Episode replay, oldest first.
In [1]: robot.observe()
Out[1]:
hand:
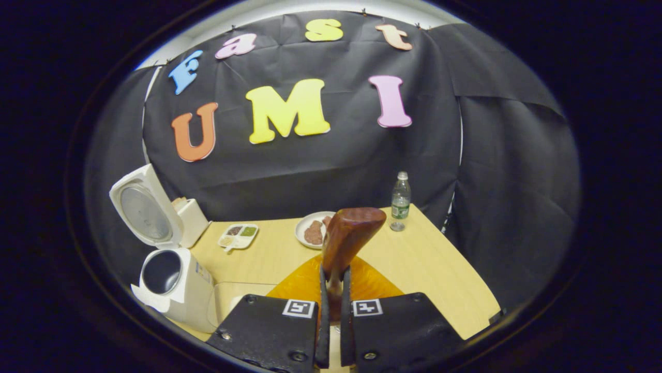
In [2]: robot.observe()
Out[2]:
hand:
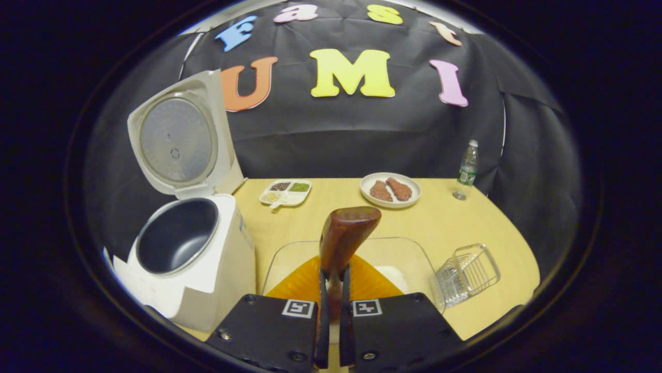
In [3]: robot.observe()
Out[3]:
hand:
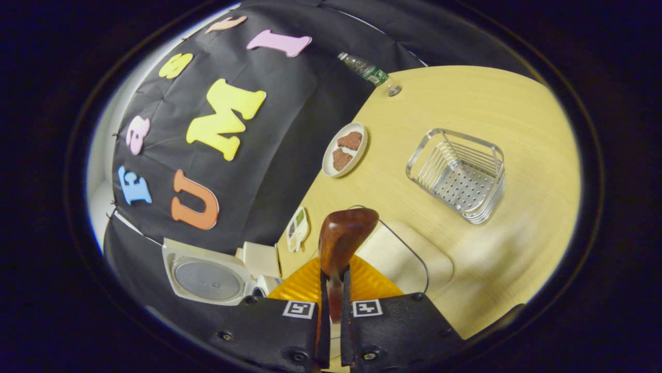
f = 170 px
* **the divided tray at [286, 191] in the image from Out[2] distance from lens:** 556 millimeters
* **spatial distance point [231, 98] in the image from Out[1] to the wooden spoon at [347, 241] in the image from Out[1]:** 870 millimeters
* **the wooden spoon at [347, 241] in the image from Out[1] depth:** 88 millimeters
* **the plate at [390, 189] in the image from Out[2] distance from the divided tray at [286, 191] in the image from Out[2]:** 363 millimeters
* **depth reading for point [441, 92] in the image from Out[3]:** 262 millimeters
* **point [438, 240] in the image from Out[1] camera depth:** 451 millimeters
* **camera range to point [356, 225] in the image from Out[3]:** 81 millimeters
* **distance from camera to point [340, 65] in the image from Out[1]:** 581 millimeters
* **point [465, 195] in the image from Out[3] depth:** 186 millimeters
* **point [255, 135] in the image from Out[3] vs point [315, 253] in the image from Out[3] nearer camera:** point [315, 253] in the image from Out[3]
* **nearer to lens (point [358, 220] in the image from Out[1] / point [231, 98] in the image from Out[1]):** point [358, 220] in the image from Out[1]
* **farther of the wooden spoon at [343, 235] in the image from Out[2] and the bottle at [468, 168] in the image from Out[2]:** the bottle
